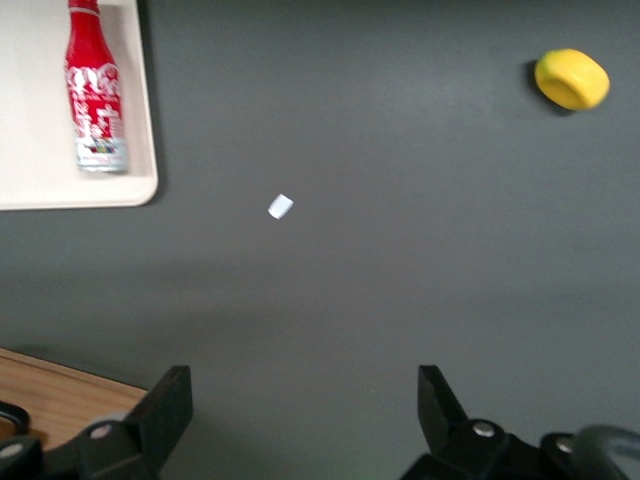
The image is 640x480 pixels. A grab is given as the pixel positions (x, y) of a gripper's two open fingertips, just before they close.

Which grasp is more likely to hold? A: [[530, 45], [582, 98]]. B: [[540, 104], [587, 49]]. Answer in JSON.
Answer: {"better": "B", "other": "finger_hits_object"}

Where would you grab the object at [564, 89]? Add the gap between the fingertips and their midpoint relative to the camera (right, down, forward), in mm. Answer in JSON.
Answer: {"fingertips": [[547, 48], [585, 112]], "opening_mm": 90, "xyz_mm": [284, -187, 448]}

